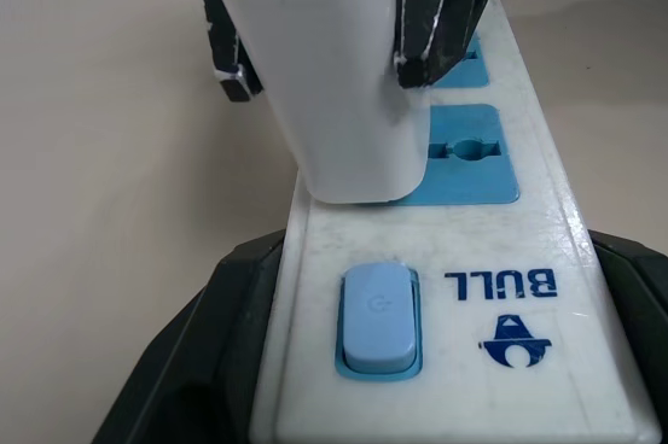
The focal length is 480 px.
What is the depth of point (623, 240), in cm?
8.8
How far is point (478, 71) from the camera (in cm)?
12.5
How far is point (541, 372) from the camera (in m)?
0.069
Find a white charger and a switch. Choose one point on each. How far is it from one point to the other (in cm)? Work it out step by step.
White charger: pixel (324, 65), depth ≈ 6.4 cm
Switch: pixel (377, 320), depth ≈ 7.2 cm
Difference across the image ≈ 3.7 cm
Depth difference = 7.2 - 6.4 = 0.8 cm
Distance = sqrt(difference across the image^2 + depth difference^2) = sqrt(3.7^2 + 0.8^2) = 3.8 cm
